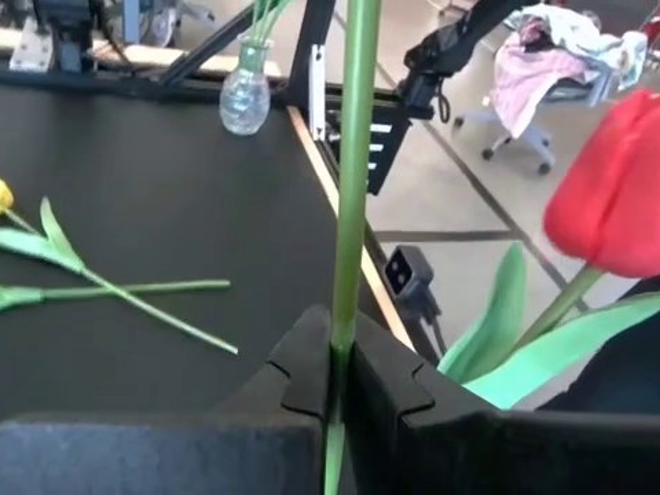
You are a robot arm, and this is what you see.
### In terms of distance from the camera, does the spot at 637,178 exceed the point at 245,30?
Nope.

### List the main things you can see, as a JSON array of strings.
["green stem in the gripper", "red tulip", "flower stems on the table", "clear glass vase", "black table", "black gripper jaws", "office chair with clothes on it", "tiled floor"]

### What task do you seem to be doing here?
I seem to be picking up artificial-looking flowers, probably to arrange them in the clear vase.

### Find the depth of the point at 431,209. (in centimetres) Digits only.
220.8

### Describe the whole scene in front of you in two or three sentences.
A black gripper holds a green stem upright over a dark table, with more flower stems lying on the left and a clear vase near the far edge. A red tulip with green leaves is on the right. Beyond the table is a light tiled floor, with an office chair draped in clothes.

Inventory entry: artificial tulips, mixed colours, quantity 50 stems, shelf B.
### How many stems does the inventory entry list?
The entry lists 50 stems.

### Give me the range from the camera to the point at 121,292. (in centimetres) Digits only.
40.2

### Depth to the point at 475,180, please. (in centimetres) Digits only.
253.4

